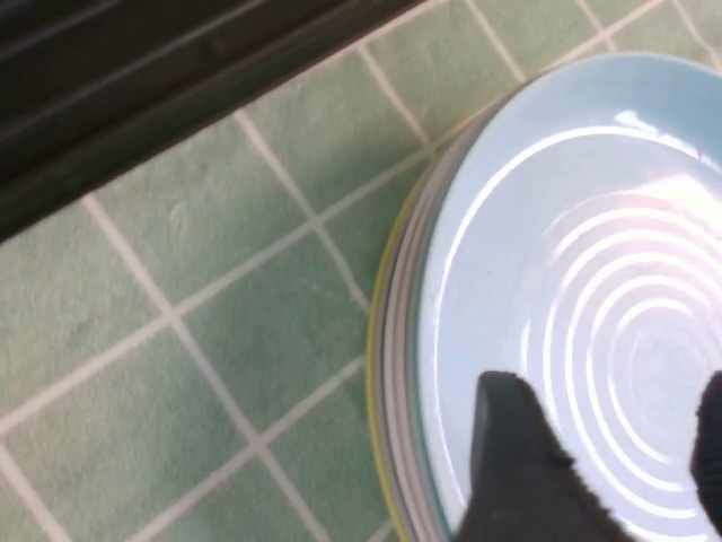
Guess how far the point at (43, 323) is from the lens. [inches] Answer in JSON.
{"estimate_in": 6.8}
Guess how far the point at (271, 136) is from the lens. [inches] Answer in JSON.
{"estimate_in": 8.1}
Guess how far the point at (73, 289) is from the lens. [inches] Answer in JSON.
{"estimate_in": 7.0}
